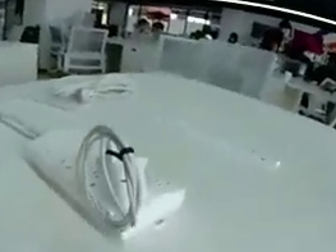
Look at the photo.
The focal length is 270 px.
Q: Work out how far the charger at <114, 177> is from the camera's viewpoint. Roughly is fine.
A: 192 mm
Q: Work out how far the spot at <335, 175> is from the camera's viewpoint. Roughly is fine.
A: 455 mm
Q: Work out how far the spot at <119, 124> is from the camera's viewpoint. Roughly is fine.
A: 517 mm
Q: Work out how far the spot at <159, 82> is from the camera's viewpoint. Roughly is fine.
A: 1011 mm
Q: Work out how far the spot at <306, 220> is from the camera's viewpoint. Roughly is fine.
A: 297 mm
